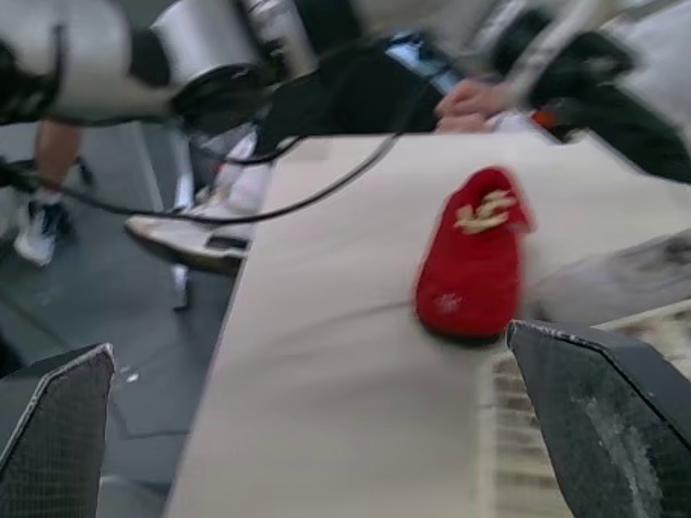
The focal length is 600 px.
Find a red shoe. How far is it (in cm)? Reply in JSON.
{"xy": [471, 281], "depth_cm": 41.4}
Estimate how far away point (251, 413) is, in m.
0.40
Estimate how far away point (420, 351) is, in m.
0.42
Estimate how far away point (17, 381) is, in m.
0.08
